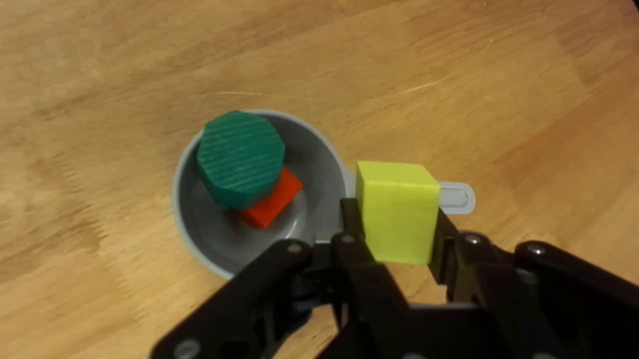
how wide the yellow block at column 399, row 219 is, in millimeters? Answer in JSON.
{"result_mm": 30}
Pick the nearer of the green block at column 240, row 154 and the handle. Answer in JSON.
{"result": "green block"}
If you measured from the camera, would the yellow block at column 399, row 219 or the red block at column 277, row 198 be closer? Answer in JSON.
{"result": "yellow block"}
What does the yellow block at column 399, row 219 measure lengthwise, in millimeters? Answer in JSON.
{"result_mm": 44}
